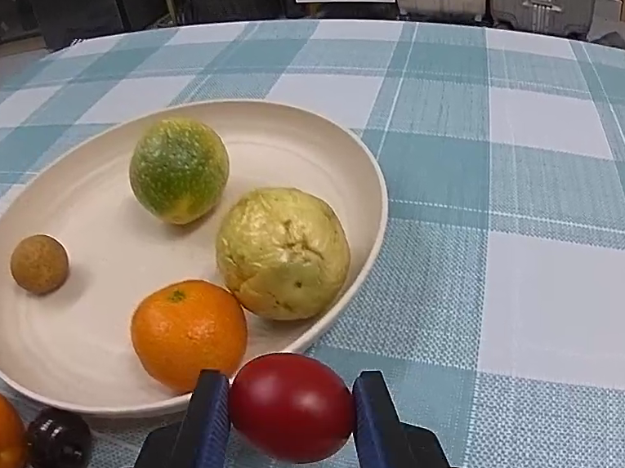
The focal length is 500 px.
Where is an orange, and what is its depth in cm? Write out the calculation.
Location: (189, 335)
Endpoints: (137, 356), (243, 311)
Apparent span = √((243 - 137)² + (356 - 311)²) = 115 px
Real span ≈ 3.9 cm
Distance from the camera = focal length × real span / apparent span = 500 × 3.9 / 115 = 17.0 cm
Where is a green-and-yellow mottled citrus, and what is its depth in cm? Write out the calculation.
Location: (178, 169)
Endpoints: (155, 217), (203, 122)
Apparent span = √((203 - 155)² + (217 - 122)²) = 106 px
Real span ≈ 4.8 cm
Distance from the camera = focal length × real span / apparent span = 500 × 4.8 / 106 = 22.6 cm
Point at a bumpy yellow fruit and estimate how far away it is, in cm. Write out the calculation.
Location: (283, 253)
Endpoints: (216, 254), (350, 254)
Apparent span = 350 - 216 = 134 px
Real span ≈ 4.6 cm
Distance from the camera = focal length × real span / apparent span = 500 × 4.6 / 134 = 17.2 cm
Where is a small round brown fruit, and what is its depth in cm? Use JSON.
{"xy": [37, 263], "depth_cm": 20.8}
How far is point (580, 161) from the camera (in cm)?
24.1
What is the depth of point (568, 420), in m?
0.148
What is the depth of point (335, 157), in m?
0.242
